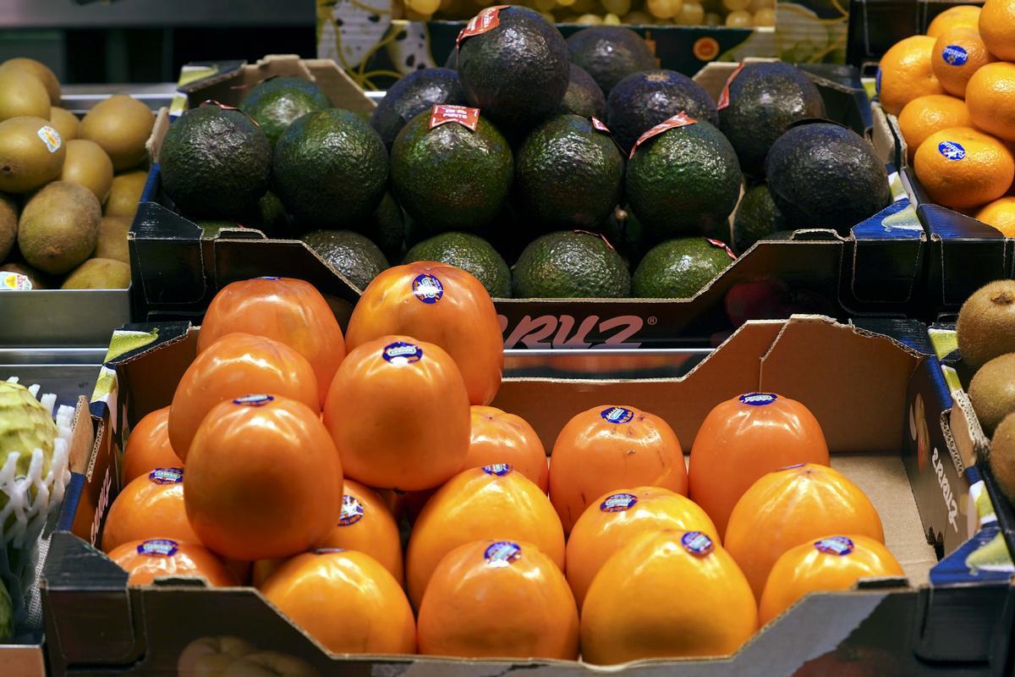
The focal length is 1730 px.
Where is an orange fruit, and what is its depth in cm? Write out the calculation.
Pixel: (666, 602)
Opposite edges: (582, 619), (748, 586)
Apparent size = √((748 − 582)² + (619 − 586)²) = 169 px
Actual size ≈ 6.7 cm
Depth = focal length × actual size ÷ apparent size = 1730 × 6.7 ÷ 169 = 68.6 cm
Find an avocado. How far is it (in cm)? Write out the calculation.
Pixel: (514, 69)
Opposite edges: (506, 131), (526, 7)
Apparent size = √((526 − 506)² + (131 − 7)²) = 126 px
Actual size ≈ 6.8 cm
Depth = focal length × actual size ÷ apparent size = 1730 × 6.8 ÷ 126 = 93.4 cm
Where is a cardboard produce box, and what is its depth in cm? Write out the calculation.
Pixel: (538, 325)
Opposite edges: (136, 233), (922, 258)
Apparent size = √((922 − 136)² + (258 − 233)²) = 786 px
Actual size ≈ 41.0 cm
Depth = focal length × actual size ÷ apparent size = 1730 × 41.0 ÷ 786 = 90.2 cm
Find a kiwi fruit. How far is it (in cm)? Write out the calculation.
Pixel: (59, 228)
Opposite edges: (37, 268), (81, 186)
Apparent size = √((81 − 37)² + (268 − 186)²) = 93 px
Actual size ≈ 5.4 cm
Depth = focal length × actual size ÷ apparent size = 1730 × 5.4 ÷ 93 = 100.5 cm
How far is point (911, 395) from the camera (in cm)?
86.5
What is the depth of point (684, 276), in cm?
92.2
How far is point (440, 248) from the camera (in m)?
0.932
